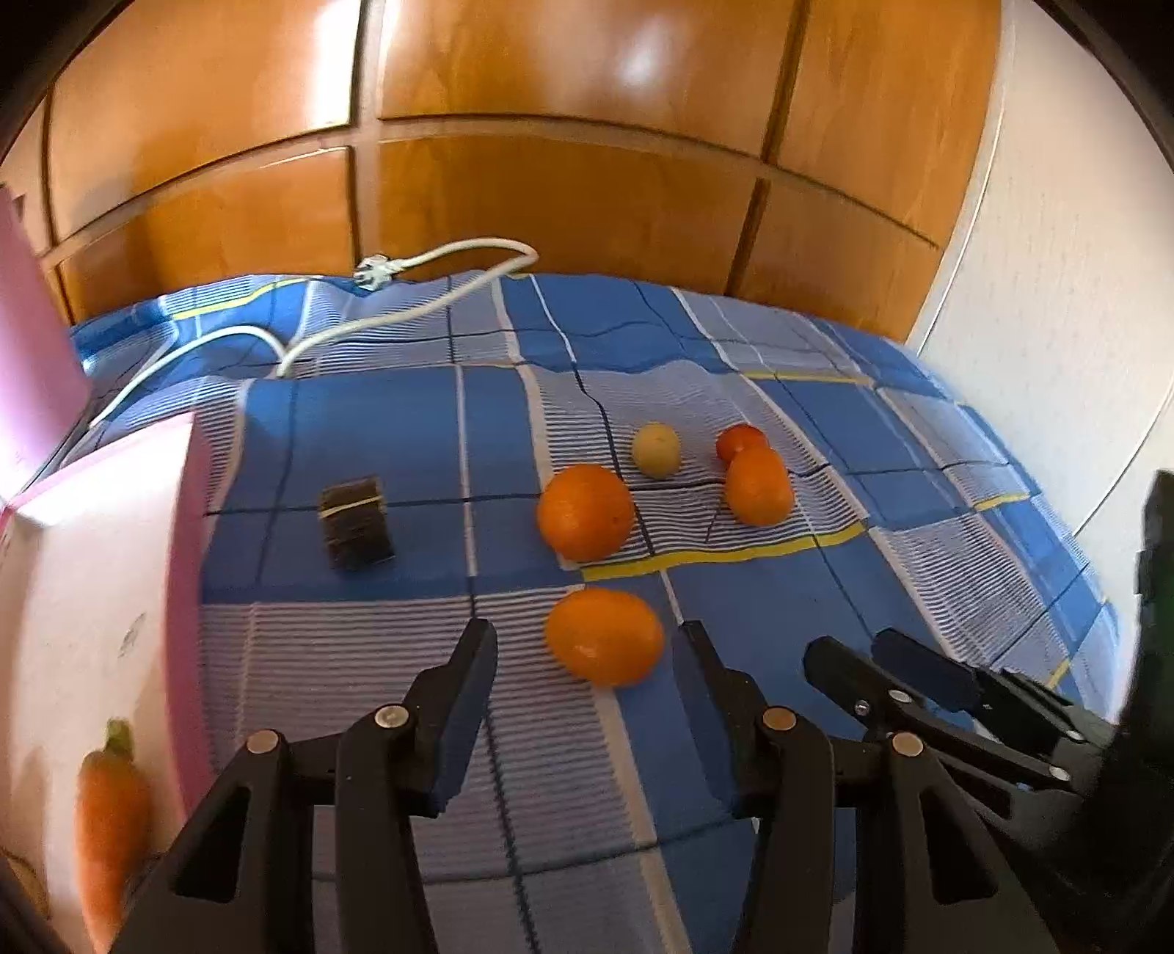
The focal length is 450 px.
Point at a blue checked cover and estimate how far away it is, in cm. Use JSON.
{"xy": [585, 833], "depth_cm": 11.3}
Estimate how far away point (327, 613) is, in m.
0.151
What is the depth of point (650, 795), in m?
0.124
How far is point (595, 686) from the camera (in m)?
0.150
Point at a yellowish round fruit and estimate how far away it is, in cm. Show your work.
Position in the image: (654, 445)
Opposite edges: (655, 422), (655, 478)
Size in pixels = 478 - 422 = 56 px
True size ~ 2.9 cm
Depth = focal length * true size / size in pixels = 450 * 2.9 / 56 = 23.3 cm
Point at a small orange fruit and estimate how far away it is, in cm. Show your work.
Position in the image: (605, 634)
Opposite edges: (550, 612), (658, 658)
Size in pixels = sqrt((658 - 550)**2 + (658 - 612)**2) = 117 px
True size ~ 3.8 cm
Depth = focal length * true size / size in pixels = 450 * 3.8 / 117 = 14.6 cm
